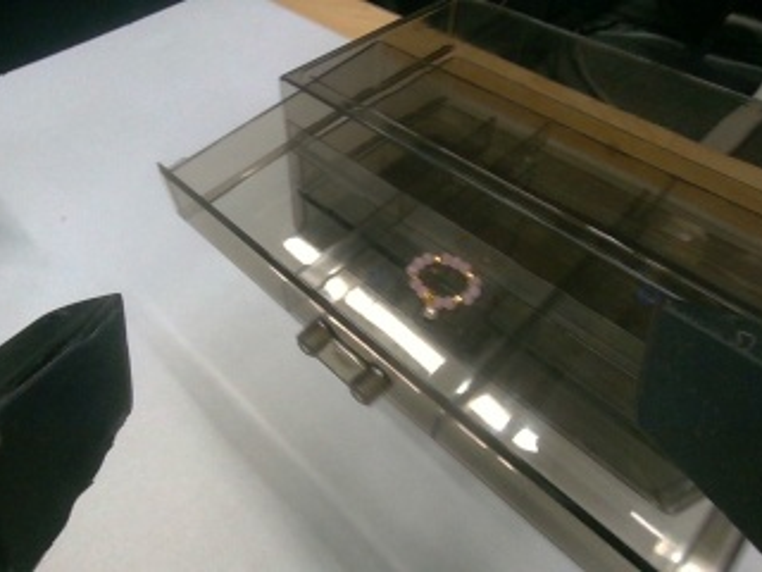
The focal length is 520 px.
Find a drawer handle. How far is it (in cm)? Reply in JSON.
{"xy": [367, 382], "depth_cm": 16.4}
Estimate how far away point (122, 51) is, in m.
0.47
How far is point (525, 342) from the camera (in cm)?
22.1
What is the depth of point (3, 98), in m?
0.43
